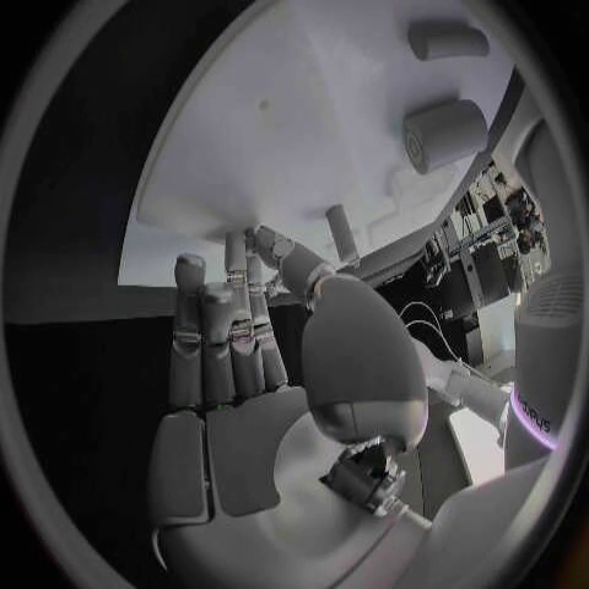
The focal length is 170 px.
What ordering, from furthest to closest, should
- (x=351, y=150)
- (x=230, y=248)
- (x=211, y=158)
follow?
(x=230, y=248) > (x=351, y=150) > (x=211, y=158)

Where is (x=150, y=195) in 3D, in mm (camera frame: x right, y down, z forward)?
(-70, -39, 59)

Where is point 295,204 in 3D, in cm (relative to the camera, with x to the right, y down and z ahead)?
(0.3, -5.2, 11.3)

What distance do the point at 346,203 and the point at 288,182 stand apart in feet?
0.23

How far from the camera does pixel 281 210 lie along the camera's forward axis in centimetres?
11.4

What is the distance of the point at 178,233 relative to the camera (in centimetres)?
10.1

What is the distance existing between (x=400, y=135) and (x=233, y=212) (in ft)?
0.40

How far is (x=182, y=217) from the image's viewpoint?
0.274ft

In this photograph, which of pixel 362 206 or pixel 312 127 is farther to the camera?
pixel 362 206

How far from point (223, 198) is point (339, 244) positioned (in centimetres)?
8.7

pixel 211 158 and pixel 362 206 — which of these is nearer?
pixel 211 158

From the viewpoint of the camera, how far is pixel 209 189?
7.5cm

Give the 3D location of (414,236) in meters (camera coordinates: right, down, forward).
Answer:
(0.316, -0.118, 0.343)

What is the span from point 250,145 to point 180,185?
38 mm

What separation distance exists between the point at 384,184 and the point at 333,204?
0.06 m

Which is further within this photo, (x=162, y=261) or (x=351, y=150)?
(x=162, y=261)

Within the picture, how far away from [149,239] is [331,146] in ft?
0.43

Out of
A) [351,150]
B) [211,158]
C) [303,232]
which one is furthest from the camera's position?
[303,232]

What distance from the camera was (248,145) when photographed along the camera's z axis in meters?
0.06

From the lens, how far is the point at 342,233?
0.12 metres

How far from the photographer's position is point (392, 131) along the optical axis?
7.6 cm

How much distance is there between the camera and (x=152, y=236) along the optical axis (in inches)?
3.51

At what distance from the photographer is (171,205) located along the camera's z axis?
7.1cm
